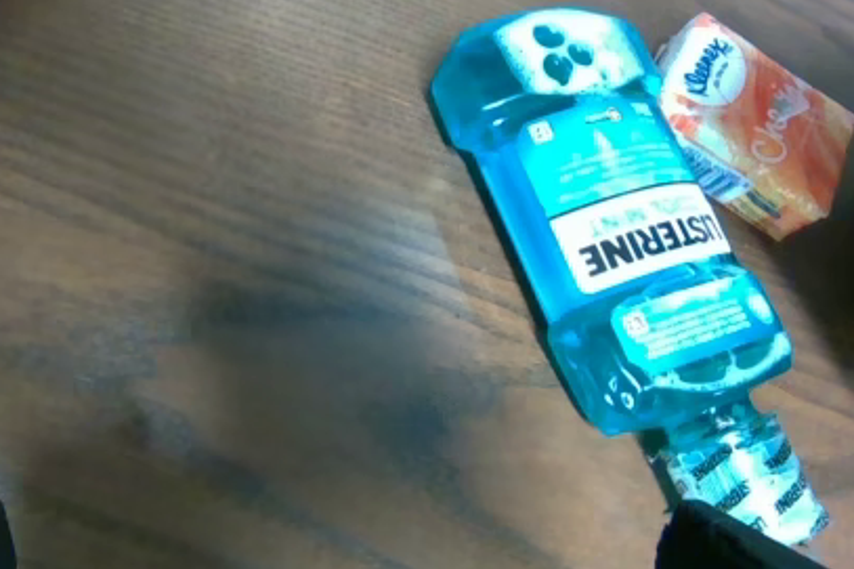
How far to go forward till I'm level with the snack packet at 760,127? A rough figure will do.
Approx. 17 cm.
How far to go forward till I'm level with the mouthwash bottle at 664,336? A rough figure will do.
Approx. 9 cm.
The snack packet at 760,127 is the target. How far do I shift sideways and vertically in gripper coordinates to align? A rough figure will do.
Move the gripper 15 cm to the right and 2 cm up.
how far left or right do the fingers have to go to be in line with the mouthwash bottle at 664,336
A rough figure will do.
I'd say 9 cm to the right.
